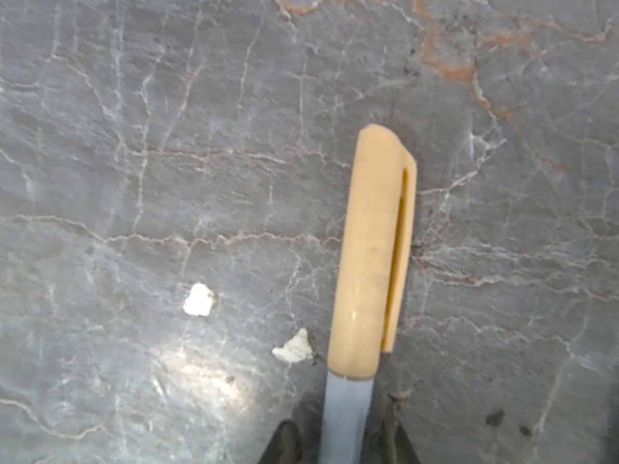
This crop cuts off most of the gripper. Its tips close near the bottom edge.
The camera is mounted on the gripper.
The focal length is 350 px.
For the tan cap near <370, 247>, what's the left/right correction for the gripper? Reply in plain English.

Relative to the jaws, the side-to-side position of the tan cap near <370, 247> is 0.3 inches to the right.

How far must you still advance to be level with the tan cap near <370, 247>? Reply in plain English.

The remaining forward travel before the fingers are even with the tan cap near <370, 247> is 0.5 inches.

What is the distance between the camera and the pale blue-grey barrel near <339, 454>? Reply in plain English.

Seen from the camera, the pale blue-grey barrel near <339, 454> lies at a depth of 3.3 inches.

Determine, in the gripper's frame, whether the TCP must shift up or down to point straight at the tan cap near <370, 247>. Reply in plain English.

To aim directly at the tan cap near <370, 247>, the end effector must shift, in its own frame, up.

